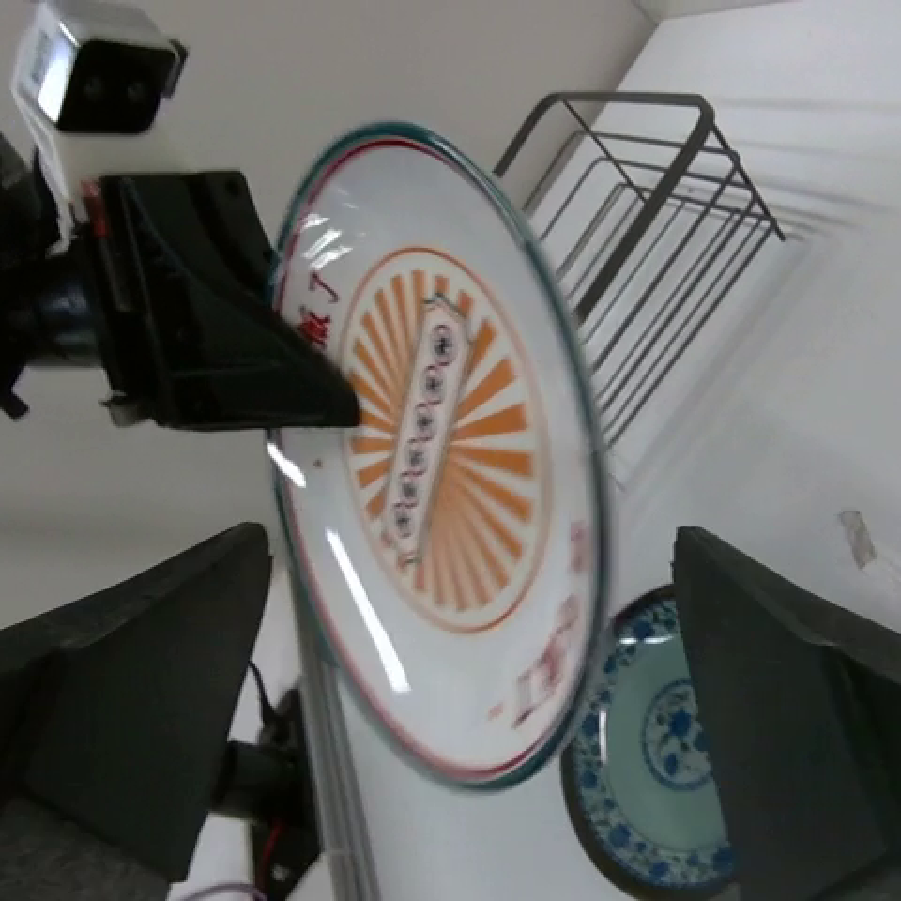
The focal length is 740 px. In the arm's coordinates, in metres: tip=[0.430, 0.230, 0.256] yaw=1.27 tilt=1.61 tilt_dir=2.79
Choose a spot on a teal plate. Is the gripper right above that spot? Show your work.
Teal plate: at (667, 749)
Where the gripper would land: (585, 600)
Error right in the image ≈ -0.128 m (measured parallel to the ground, though from here the point appears right of the landing spot)
Error up in the image ≈ 0.056 m (measured parallel to the ground, though from here the point appears below the landing spot)
Image right, in the arm's axes = (cos(yaw), sin(yaw)) = (cos(1.27), sin(1.27)) = (0.296, 0.955)
Image up, in the arm's axes = (-sin(yaw), cos(yaw)) = (-0.955, 0.296)
Move = error right * image right + error up * image up = -0.128 * (0.296, 0.955) + 0.056 * (-0.955, 0.296) = (-0.091, -0.106) m
Target = tip + move = (0.430, 0.230) + (-0.091, -0.106) = (0.339, 0.124) m
Length of the move = sqrt((-0.091)^2 + (-0.106)^2) = 0.140 m
Lined up (within 0.02 m)? 0.140 >= 0.02, so no
